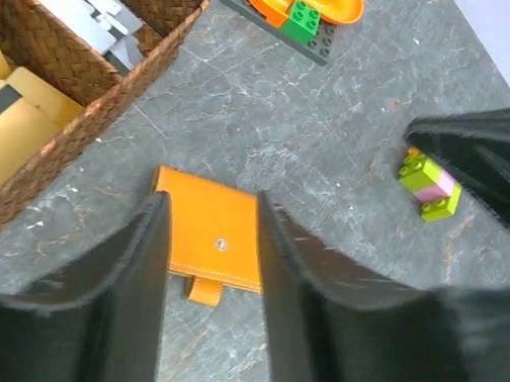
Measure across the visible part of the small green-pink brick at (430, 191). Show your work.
Actual span ≈ 6.5 cm
Opposite edges: (402, 165), (454, 213)
Span in pixels = √((454 - 402)² + (213 - 165)²) = 71 px
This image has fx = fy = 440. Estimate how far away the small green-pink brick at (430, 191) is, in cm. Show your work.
Distance from the camera = focal length × actual span / span in pixels = 440 × 6.5 / 71 = 40.3 cm
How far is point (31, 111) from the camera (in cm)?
28.4
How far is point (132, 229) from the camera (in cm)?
10.6
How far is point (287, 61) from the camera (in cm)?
43.6
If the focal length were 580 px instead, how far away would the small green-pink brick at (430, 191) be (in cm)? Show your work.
Distance from the camera = focal length × actual span / span in pixels = 580 × 6.5 / 71 = 53.1 cm
